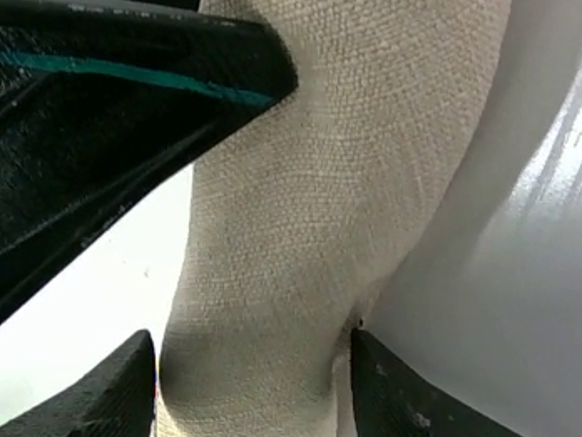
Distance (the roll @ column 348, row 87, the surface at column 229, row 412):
0.071 m
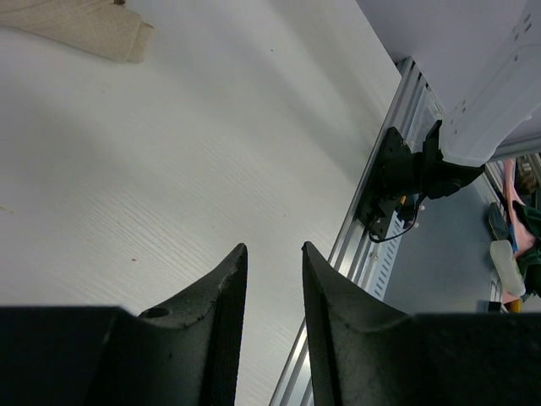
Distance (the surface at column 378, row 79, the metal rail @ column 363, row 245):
0.305 m
